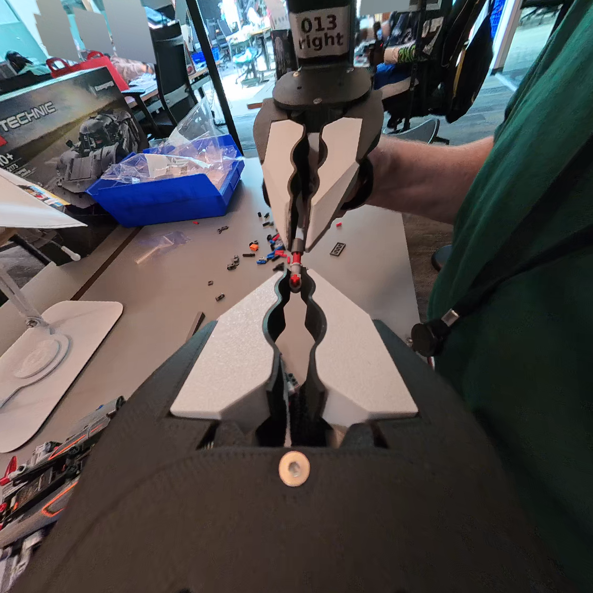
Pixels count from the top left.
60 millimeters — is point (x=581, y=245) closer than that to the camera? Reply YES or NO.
NO
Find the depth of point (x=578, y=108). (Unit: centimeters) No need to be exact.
15
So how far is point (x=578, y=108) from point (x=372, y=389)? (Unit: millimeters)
212
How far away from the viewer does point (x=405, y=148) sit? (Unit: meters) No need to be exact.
0.26
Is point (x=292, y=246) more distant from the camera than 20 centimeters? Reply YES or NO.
NO
